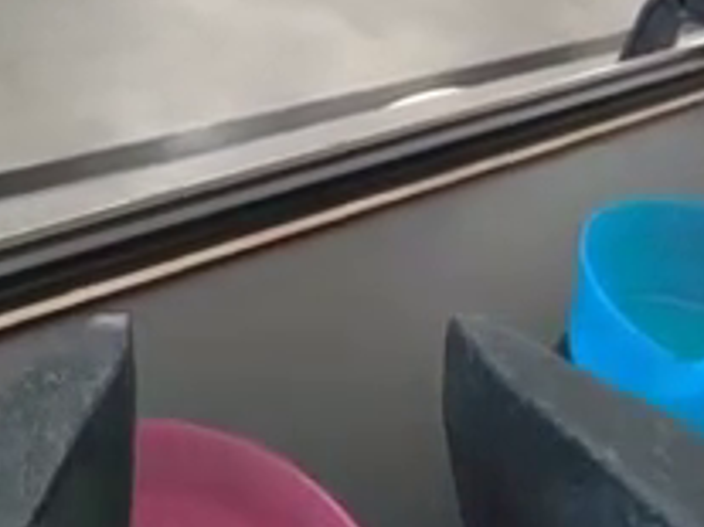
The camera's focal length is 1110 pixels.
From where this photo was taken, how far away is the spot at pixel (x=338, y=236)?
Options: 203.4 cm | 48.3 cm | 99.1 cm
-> 48.3 cm
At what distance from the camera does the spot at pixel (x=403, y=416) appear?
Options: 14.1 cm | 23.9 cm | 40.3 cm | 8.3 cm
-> 40.3 cm
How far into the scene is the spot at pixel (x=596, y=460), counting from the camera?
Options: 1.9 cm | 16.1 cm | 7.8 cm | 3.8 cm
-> 7.8 cm
